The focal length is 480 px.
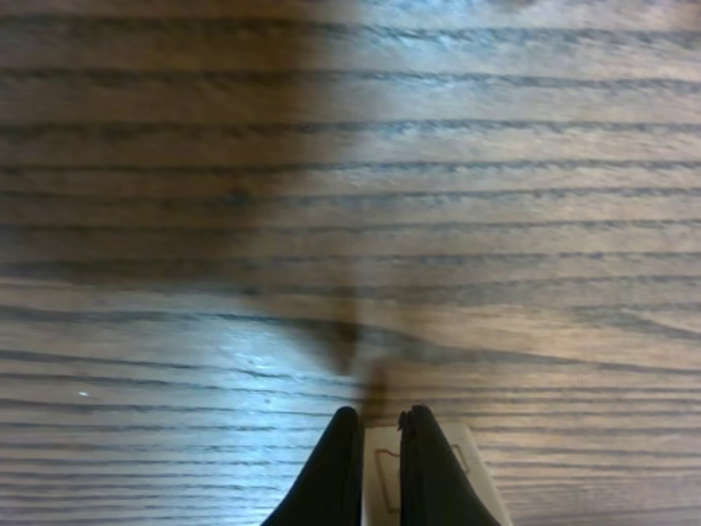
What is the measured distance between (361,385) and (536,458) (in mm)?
59

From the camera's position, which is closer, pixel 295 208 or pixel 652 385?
pixel 295 208

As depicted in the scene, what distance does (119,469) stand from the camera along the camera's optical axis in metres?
0.110

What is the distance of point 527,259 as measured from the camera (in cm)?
9.8

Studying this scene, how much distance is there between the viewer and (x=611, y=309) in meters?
0.107

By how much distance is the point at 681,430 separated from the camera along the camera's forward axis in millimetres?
131

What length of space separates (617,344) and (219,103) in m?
0.104

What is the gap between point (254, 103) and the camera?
7.8 centimetres

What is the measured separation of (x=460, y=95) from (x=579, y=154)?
0.027 m

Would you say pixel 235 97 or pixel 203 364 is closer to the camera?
pixel 235 97

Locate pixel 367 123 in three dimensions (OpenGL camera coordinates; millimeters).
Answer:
(3, 24, -82)

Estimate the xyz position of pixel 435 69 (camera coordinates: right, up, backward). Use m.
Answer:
(0.014, 0.033, -0.079)

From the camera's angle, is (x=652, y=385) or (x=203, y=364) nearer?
(x=203, y=364)

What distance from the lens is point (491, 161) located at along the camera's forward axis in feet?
0.287

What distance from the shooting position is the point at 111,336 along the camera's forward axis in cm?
9.4

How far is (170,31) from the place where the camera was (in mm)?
73

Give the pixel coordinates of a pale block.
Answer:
(481,479)

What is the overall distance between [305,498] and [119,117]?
0.064 m
